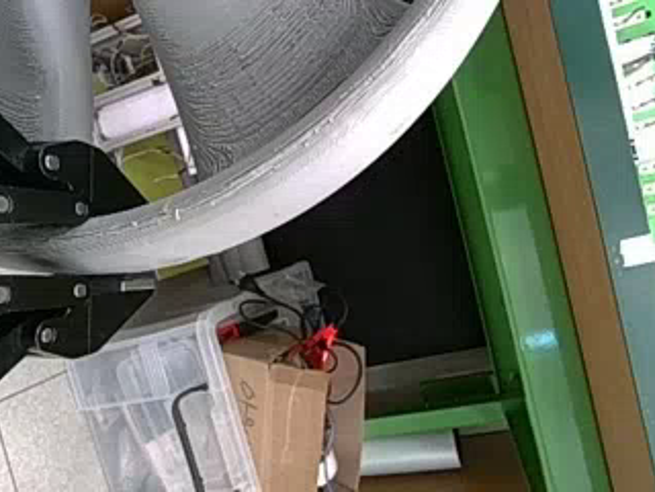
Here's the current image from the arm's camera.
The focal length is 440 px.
How far back from the lens is the spot at (570, 353)?
A) 10.4 inches
B) 17.3 inches
C) 28.9 inches
B
What's the range from the camera to the open carton @ (279, 400)?
A) 28.4 inches
B) 61.8 inches
C) 134.6 inches
A
Of the spot at (54, 359) and the spot at (398, 285), which one is farther from the camera?
A) the spot at (398, 285)
B) the spot at (54, 359)
A
Report the depth value at the spot at (465, 70).
A) 72.4 inches
B) 17.1 inches
C) 35.2 inches
B
What is the distance between the camera and the spot at (649, 447)?
A) 24.9 inches
B) 103.6 inches
C) 12.2 inches
D) 50.8 inches
C
Give me the range from the camera to the spot at (177, 333).
A) 41.7 inches
B) 62.1 inches
C) 92.3 inches
D) 28.1 inches
D
Checking: how far is the spot at (643, 171) from my camera right now?
A) 41.3 inches
B) 18.9 inches
A
